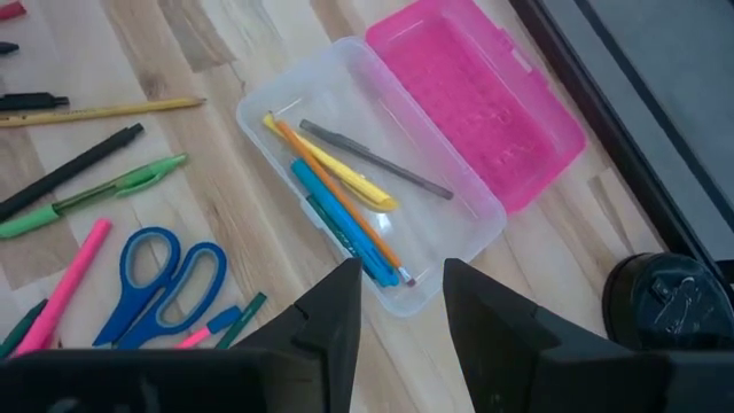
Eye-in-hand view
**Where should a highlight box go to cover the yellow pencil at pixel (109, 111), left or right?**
left

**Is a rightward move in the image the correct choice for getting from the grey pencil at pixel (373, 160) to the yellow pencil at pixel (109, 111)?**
no

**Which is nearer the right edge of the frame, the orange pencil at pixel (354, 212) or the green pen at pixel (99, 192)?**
the orange pencil

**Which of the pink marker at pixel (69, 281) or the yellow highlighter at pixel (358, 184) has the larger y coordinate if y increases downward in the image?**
the pink marker

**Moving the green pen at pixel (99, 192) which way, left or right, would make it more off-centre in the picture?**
left

